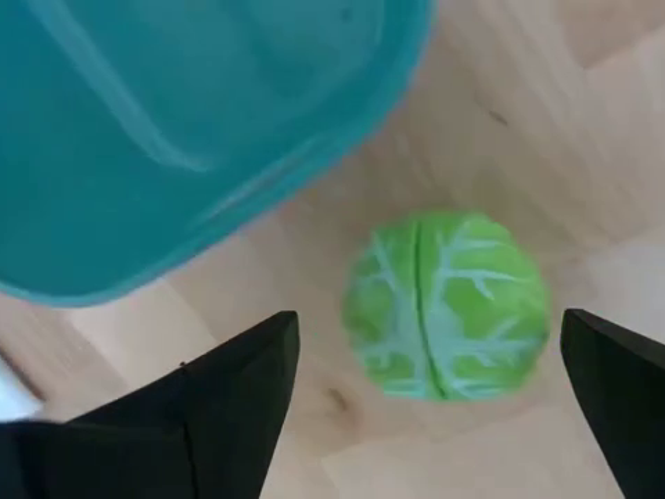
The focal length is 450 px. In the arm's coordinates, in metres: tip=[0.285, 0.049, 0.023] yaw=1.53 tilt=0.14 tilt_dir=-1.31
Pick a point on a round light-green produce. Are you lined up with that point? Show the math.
Round light-green produce: pixel (446, 300)
Spot straight below the gripper: (428, 328)
Error right in the picture ≈ 0.004 m
Error up in the picture ≈ 0.009 m
Picture right, in the arm's axes = (cos(yaw), sin(yaw)) = (cos(1.53), sin(1.53)) = (0.041, 0.999)
Picture up, in the arm's axes = (-sin(yaw), cos(yaw)) = (-0.999, 0.041)
Move = error right × picture right + error up × picture up = 0.004 × (0.041, 0.999) + 0.009 × (-0.999, 0.041) = (-0.009, 0.004) m
Goal = tip + move = (0.285, 0.049) + (-0.009, 0.004) = (0.276, 0.053) m
Length of the move = √((-0.009)² + 0.004²) = 0.010 m
Lined up (within 0.02 m)? 0.010 < 0.02, so yes
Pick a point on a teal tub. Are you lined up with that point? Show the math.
Teal tub: pixel (144, 115)
Spot straight below the gripper: (428, 328)
Error right in the picture ≈ -0.082 m
Error up in the picture ≈ 0.046 m
Picture right, in the arm's axes = (cos(yaw), sin(yaw)) = (cos(1.53), sin(1.53)) = (0.041, 0.999)
Picture up, in the arm's axes = (-sin(yaw), cos(yaw)) = (-0.999, 0.041)
Move = error right × picture right + error up × picture up = -0.082 × (0.041, 0.999) + 0.046 × (-0.999, 0.041) = (-0.049, -0.080) m
Goal = tip + move = (0.285, 0.049) + (-0.049, -0.080) = (0.236, -0.031) m
Length of the move = √((-0.049)² + (-0.080)²) = 0.094 m
Lined up (within 0.02 m)? 0.094 ≥ 0.02, so no
